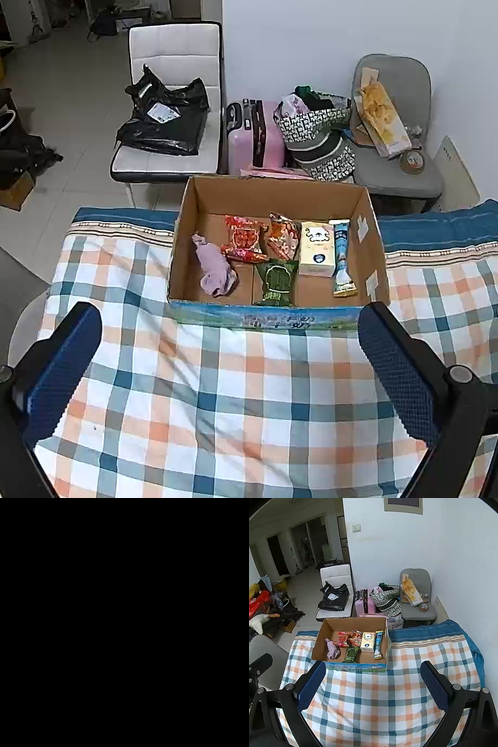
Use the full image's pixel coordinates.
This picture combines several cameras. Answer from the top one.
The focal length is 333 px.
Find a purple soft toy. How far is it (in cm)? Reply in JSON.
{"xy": [215, 269], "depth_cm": 55.3}
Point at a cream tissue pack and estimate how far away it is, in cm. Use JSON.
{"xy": [316, 255], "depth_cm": 55.9}
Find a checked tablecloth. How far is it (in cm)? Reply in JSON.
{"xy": [226, 409], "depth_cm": 43.4}
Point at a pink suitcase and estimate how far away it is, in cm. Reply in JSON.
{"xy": [255, 137], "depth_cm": 124.8}
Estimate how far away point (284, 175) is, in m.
1.28
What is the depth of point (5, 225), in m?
1.58
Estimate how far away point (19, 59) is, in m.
3.12
